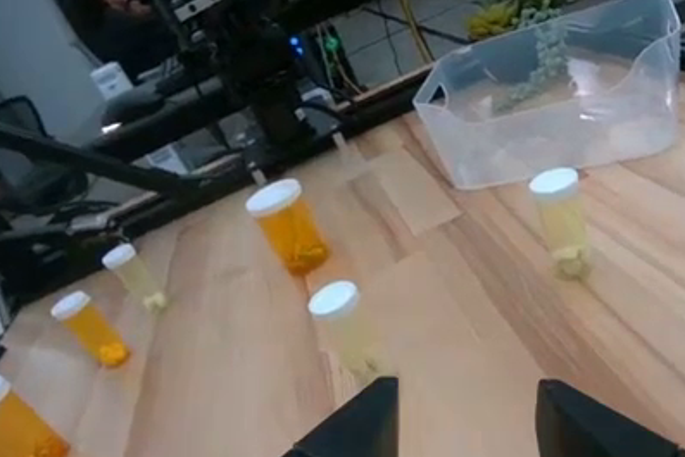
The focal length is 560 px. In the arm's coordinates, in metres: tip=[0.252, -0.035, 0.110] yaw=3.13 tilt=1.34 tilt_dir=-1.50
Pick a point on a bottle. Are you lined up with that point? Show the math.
Bottle: pixel (554, 187)
Going straight down, the gripper lands: below the picture
Error right in the picture ≈ 0.042 m
Error up in the picture ≈ 0.201 m
Picture right, in the arm's axes = (cos(yaw), sin(yaw)) = (cos(3.13), sin(3.13)) = (-1.000, 0.012)
Picture up, in the arm's axes = (-sin(yaw), cos(yaw)) = (-0.012, -1.000)
Move = error right · picture right + error up · picture up = 0.042 · (-1.000, 0.012) + 0.201 · (-0.012, -1.000) = (-0.044, -0.200) m
Goal = tip + move = (0.252, -0.035) + (-0.044, -0.200) = (0.208, -0.235) m
Length of the move = √((-0.044)² + (-0.200)²) = 0.205 m
Lined up (within 0.02 m)? 0.205 ≥ 0.02, so no
